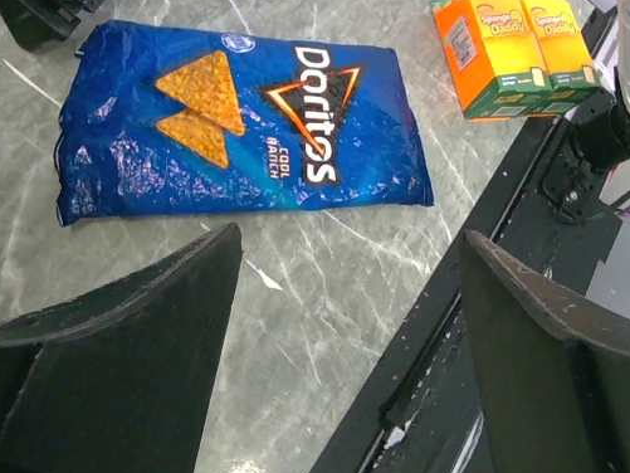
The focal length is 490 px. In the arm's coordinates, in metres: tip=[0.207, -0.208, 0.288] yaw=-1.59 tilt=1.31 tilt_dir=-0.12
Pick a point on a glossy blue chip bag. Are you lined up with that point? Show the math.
Glossy blue chip bag: pixel (185, 121)
Spot straight below the gripper: (239, 333)
Offset right in the image ≈ -0.065 m
Offset up in the image ≈ 0.154 m
Image right, in the arm's axes = (cos(yaw), sin(yaw)) = (cos(-1.59), sin(-1.59)) = (-0.019, -1.000)
Image up, in the arm's axes = (-sin(yaw), cos(yaw)) = (1.000, -0.019)
Move = offset right × image right + offset up × image up = -0.065 × (-0.019, -1.000) + 0.154 × (1.000, -0.019) = (0.155, 0.062) m
Goal = tip + move = (0.207, -0.208) + (0.155, 0.062) = (0.362, -0.146) m
Length of the move = √(0.155² + 0.062²) = 0.167 m
Lined up (within 0.02 m)? 0.167 ≥ 0.02, so no
